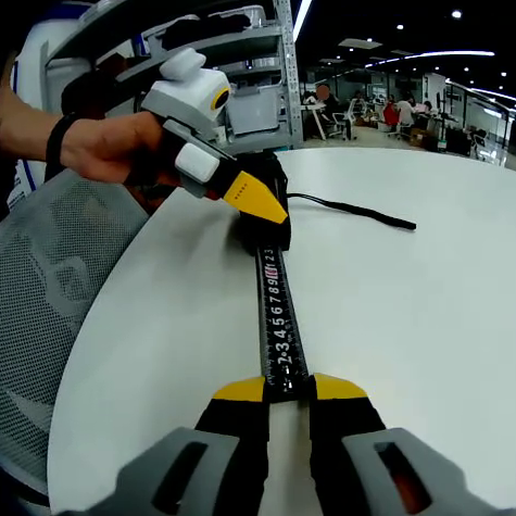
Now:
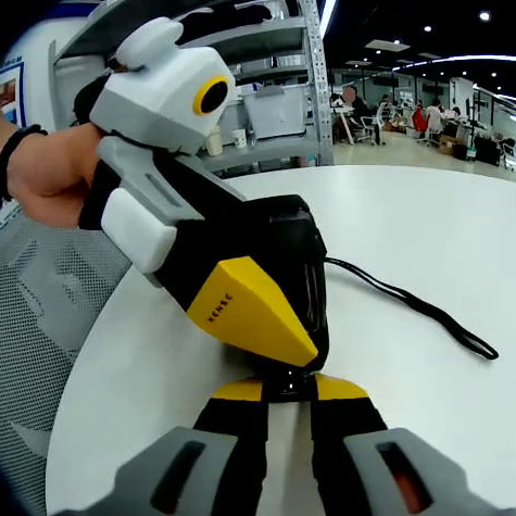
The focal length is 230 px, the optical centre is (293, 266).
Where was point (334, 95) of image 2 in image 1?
[306, 92]
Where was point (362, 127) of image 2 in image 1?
[334, 123]
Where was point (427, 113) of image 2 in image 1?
[398, 107]
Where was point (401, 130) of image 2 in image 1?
[372, 125]
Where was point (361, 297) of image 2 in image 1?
[315, 211]
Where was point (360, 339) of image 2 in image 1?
[315, 227]
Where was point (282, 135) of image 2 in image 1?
[258, 130]
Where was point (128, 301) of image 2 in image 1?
[153, 234]
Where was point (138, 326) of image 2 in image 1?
[165, 243]
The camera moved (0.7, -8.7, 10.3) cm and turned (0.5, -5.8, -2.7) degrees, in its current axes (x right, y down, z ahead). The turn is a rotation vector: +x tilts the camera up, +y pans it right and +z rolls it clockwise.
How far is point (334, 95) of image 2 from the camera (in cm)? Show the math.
Same point in image 1: (306, 92)
Lens distortion: too large to triangulate
Depth ≈ 366.2 cm
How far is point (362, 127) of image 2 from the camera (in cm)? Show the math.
Same point in image 1: (334, 123)
Lens distortion: too large to triangulate
Depth ≈ 357.8 cm
